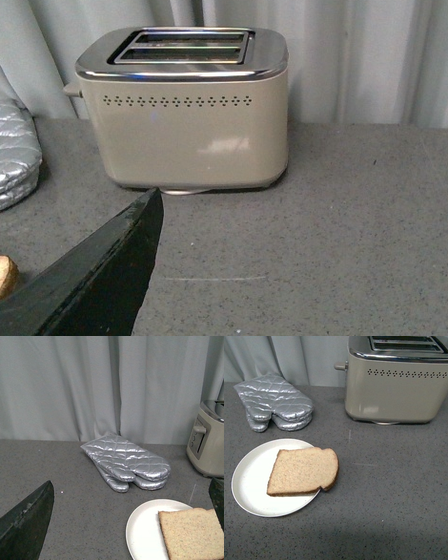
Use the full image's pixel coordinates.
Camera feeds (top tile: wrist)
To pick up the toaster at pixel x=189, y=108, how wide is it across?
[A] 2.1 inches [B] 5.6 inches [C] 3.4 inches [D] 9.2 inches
D
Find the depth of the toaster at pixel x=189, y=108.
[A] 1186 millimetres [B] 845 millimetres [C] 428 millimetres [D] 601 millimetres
C
